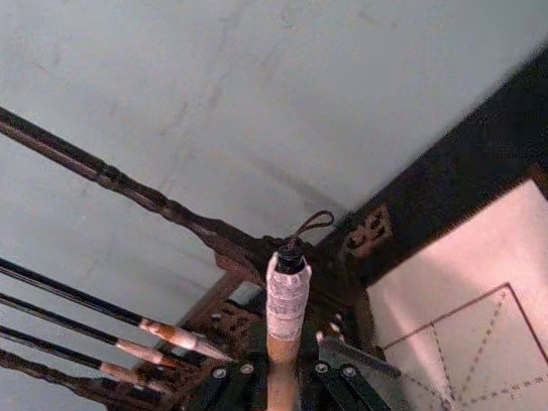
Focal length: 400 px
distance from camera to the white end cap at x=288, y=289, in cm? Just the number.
13.3

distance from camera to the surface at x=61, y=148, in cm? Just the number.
21.0

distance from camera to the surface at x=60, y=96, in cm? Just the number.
31.2

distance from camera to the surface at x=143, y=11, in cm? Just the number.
26.9

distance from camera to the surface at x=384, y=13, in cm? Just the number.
26.9

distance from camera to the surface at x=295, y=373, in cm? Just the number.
15.6

